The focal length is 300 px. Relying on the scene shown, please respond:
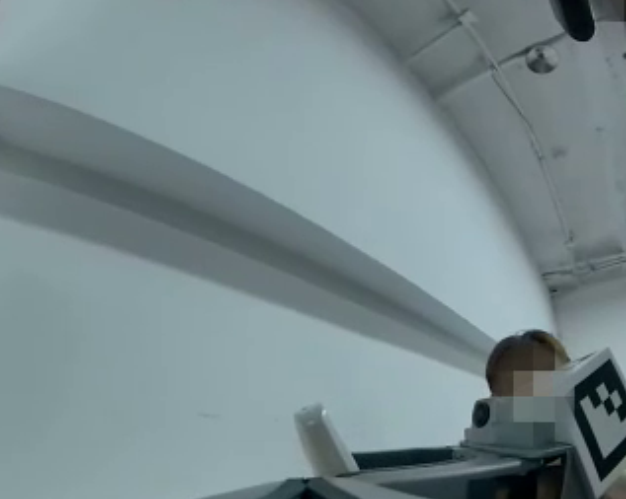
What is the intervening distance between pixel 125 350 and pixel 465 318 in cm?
120.6

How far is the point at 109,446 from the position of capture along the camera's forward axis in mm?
375

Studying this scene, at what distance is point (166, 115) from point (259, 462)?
74.9 cm

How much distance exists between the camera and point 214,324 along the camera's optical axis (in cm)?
60.9

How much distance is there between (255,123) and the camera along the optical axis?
69.5 centimetres

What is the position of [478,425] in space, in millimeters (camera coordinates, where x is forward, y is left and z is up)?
(166, -118, -114)

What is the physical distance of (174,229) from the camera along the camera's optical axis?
2.082 feet

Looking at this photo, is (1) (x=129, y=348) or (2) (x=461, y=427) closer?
(1) (x=129, y=348)

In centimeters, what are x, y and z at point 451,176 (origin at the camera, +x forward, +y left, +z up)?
(166.2, -77.0, 43.5)

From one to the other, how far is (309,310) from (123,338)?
476 mm

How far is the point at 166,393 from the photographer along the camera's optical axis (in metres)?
0.484

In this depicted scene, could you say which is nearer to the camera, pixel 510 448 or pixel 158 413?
pixel 510 448

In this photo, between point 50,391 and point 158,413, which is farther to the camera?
point 158,413

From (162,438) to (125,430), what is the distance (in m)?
0.074

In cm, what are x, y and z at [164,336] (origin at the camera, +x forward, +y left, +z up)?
(52.9, 29.3, -16.0)

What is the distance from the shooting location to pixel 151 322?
523 millimetres

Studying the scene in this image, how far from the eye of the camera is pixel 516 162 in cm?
250.8

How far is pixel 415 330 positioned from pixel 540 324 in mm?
2579

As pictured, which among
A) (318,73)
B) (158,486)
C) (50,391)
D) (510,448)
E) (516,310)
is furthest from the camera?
(516,310)

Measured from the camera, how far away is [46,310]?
1.330 feet

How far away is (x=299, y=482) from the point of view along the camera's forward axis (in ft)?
0.278

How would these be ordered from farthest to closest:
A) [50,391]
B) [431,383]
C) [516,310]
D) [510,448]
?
[516,310] → [431,383] → [50,391] → [510,448]

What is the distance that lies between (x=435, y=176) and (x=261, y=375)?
126.6 cm
